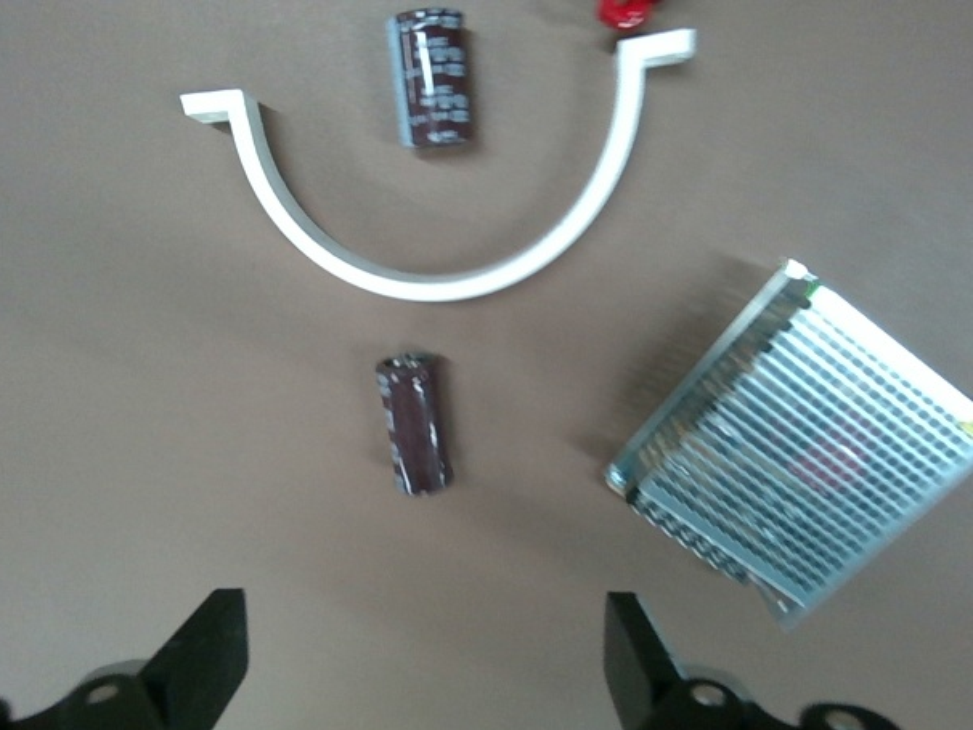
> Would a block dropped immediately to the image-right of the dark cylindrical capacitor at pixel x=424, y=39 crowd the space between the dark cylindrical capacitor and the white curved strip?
yes
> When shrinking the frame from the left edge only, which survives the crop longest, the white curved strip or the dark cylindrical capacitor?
the white curved strip
